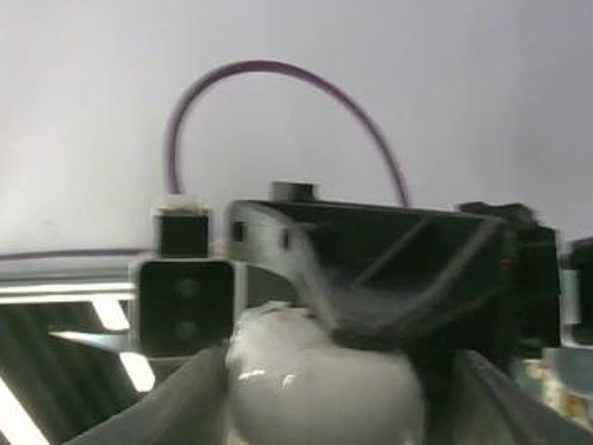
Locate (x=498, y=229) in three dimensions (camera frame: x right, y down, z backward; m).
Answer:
(0.059, 0.002, -0.185)

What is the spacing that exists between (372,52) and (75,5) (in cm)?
28.9

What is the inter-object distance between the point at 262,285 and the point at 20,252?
2.470ft

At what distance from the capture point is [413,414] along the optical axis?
0.402 ft

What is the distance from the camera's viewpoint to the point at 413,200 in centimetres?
76.2

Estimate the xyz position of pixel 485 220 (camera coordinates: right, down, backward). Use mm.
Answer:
(56, -1, -191)

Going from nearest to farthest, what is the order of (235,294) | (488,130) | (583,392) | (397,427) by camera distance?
(397,427) → (235,294) → (488,130) → (583,392)

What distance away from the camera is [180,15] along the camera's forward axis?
0.653m

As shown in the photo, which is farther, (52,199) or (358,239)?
(52,199)

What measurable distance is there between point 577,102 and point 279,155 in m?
0.323

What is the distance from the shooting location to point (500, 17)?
2.006ft

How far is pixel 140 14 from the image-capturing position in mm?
657

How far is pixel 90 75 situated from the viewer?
0.708 m

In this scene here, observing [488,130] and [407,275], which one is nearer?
[407,275]

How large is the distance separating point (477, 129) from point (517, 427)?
0.633 m

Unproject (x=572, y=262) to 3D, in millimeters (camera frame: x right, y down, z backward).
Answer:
(172, 25, -392)

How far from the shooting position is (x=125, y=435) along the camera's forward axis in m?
0.093

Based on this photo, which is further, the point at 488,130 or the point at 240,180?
the point at 240,180

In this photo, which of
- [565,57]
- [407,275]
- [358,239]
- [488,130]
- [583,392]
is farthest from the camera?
[583,392]

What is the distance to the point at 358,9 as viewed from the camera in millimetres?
626

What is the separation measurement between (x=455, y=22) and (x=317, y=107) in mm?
166

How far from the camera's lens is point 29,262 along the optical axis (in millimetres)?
916

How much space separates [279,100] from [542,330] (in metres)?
0.437
